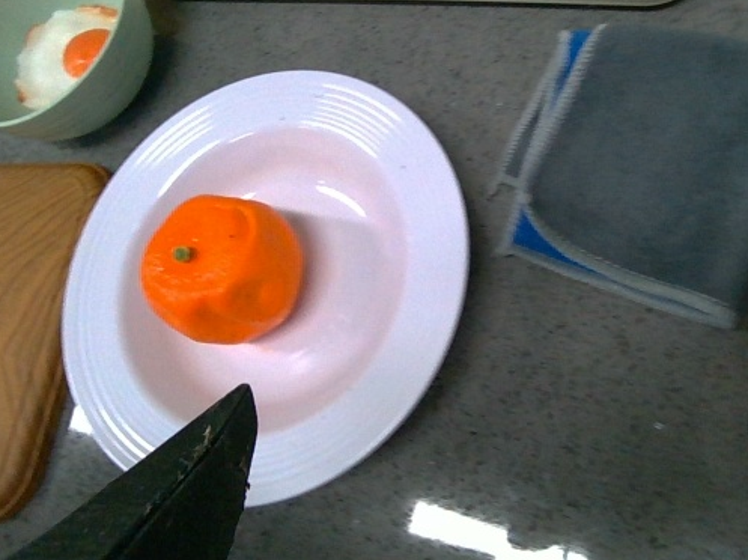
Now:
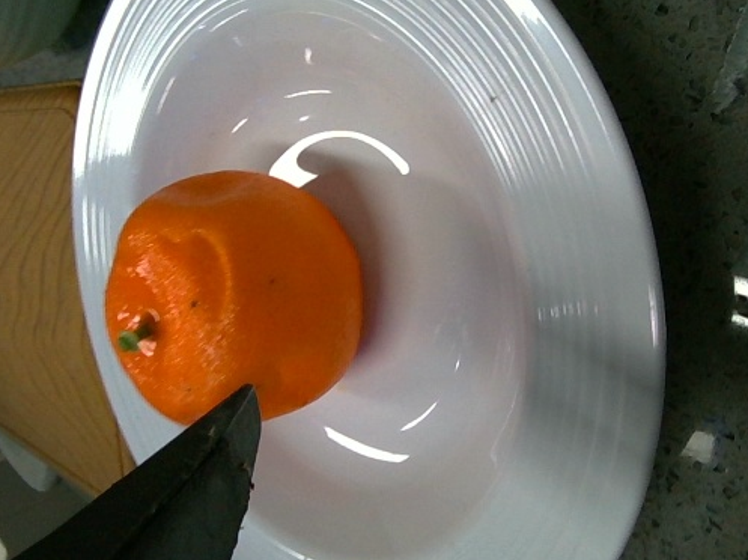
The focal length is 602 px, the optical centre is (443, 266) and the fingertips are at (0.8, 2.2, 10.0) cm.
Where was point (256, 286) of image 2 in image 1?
[265, 240]
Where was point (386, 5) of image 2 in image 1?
[354, 133]
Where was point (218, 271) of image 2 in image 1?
[248, 225]
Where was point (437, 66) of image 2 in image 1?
[374, 157]
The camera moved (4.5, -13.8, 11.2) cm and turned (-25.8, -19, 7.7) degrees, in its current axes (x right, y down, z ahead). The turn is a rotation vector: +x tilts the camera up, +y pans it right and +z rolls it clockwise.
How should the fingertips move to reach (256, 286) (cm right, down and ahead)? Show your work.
Match in image 1: (265, 240)
Lens distortion: small
With the camera's turn undone = (265, 240) rotated by (25.8, 19, -7.7) degrees = (442, -38)
Shift in y = -38 − 286 = -324 px
Pixels from centre = -38 − 266 = -304 px
Depth = (focal length × move down − pixels from centre × move ahead) / shift = (602 × (-13.8) − (-304) × 11.2) / (-324) = (-8307.6 − (-3404.8)) / (-324) = -4902.8 / (-324) = 15.1 cm
Right of the camera = (x − centre x) × depth / focal length = (256 − 443) × 15.1 / 602 = -4.7 cm
Down from the camera = (y − centre y) × depth / focal length = (286 − 266) × 15.1 / 602 = 0.5 cm
From the fingertips = (right, down, depth) − fingertips = (-4.7, 0.5, 15.1) − (0.8, 2.2, 10.0) = (-5.5, -1.7, 5.1) cm
Would the fingertips close on that exact spot? no
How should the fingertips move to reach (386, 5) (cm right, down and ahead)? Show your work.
Match in image 1: (354, 133)
Lens distortion: small
With the camera's turn undone = (354, 133) rotated by (25.8, 19, -7.7) degrees = (518, -208)
Shift in y = -208 − 5 = -213 px
Pixels from centre = -208 − 266 = -474 px
Depth = (focal length × move down − pixels from centre × move ahead) / shift = (602 × (-13.8) − (-474) × 11.2) / (-213) = (-8307.6 − (-5308.8)) / (-213) = -2998.8 / (-213) = 14.1 cm
Right of the camera = (x − centre x) × depth / focal length = (386 − 443) × 14.1 / 602 = -1.3 cm
Down from the camera = (y − centre y) × depth / focal length = (5 − 266) × 14.1 / 602 = -6.1 cm
From the fingertips = (right, down, depth) − fingertips = (-1.3, -6.1, 14.1) − (0.8, 2.2, 10.0) = (-2.1, -8.3, 4.1) cm
Would the fingertips close on that exact spot? no
